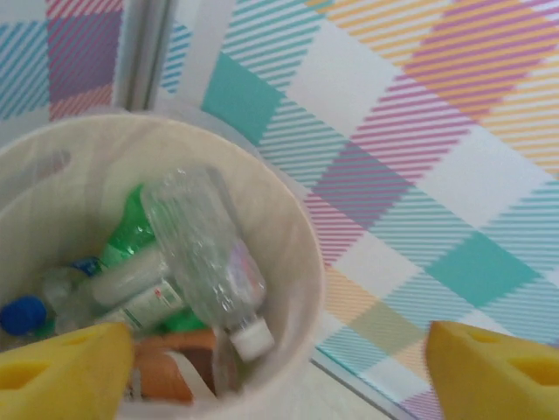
<question>How far forward, along the gripper's axis, is the blue cap located at (21, 313) from the tips of the jaws (mm)? A rough figure will do.</question>
<answer>159 mm</answer>
<question>How far does the hand have to reach forward to get level with the green bottle located at (129, 234) (mm)? A rough figure will do.</question>
<answer>228 mm</answer>
<question>Report fingertip-to-bin located at (301, 262) range. Report lengths in mm. A rough figure will do.</question>
<answer>229 mm</answer>
<question>Is the blue cap located at (21, 313) on the left or right of the gripper as seen in the photo?</question>
<answer>Left</answer>
